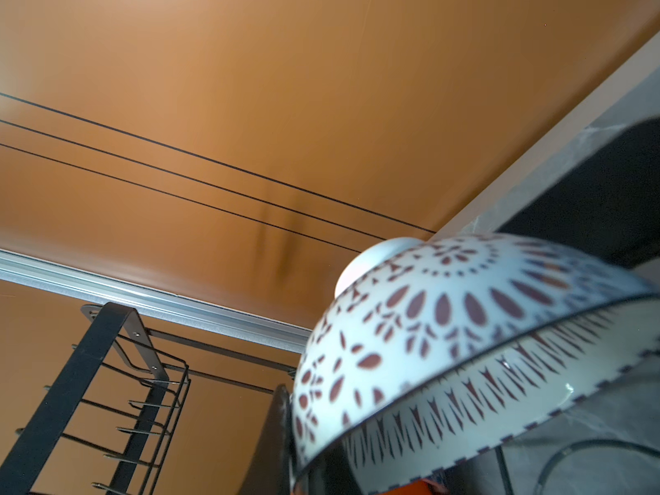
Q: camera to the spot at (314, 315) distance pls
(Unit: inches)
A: Maybe 21.9 inches.
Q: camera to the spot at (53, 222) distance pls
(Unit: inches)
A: Maybe 15.4 inches.
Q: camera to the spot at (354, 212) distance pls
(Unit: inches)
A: Maybe 12.2 inches.
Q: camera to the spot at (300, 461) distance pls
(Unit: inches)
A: Maybe 2.5 inches.
